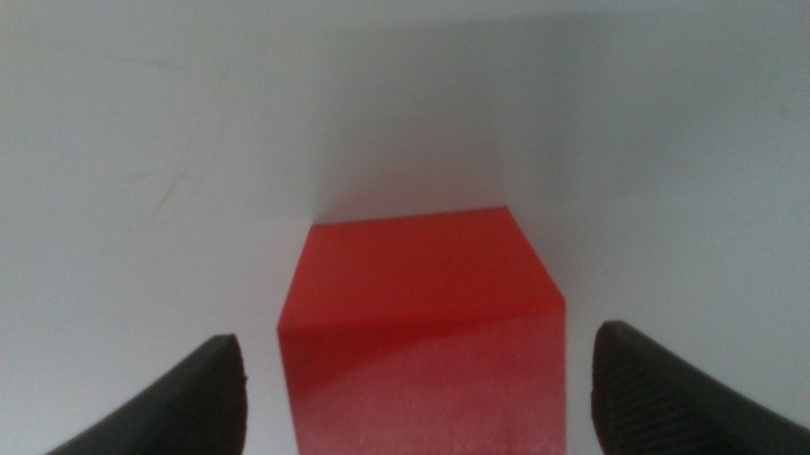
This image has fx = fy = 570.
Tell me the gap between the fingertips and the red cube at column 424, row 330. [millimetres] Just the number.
28

